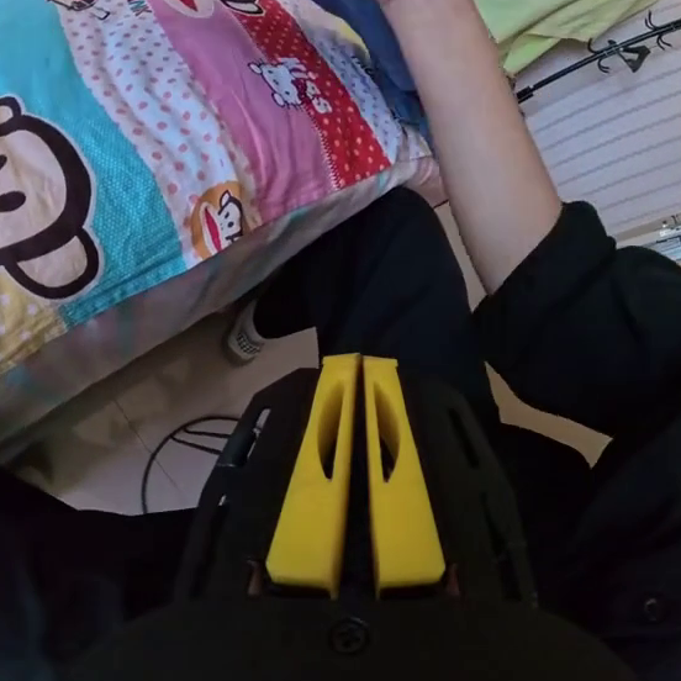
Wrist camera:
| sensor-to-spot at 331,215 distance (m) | 0.393 |
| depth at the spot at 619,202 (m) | 1.567 |
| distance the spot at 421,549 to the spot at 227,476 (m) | 0.047 |
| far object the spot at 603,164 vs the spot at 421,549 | spot at 603,164 |
